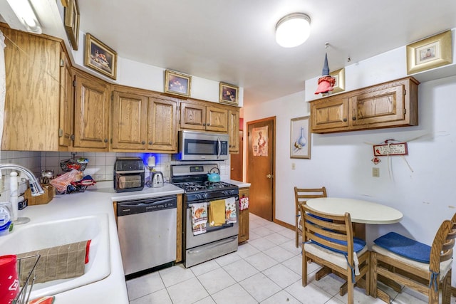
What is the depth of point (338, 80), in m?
2.359
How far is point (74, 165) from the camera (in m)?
2.012
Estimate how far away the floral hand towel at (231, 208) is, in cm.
248.0
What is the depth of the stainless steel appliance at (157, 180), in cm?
244.1
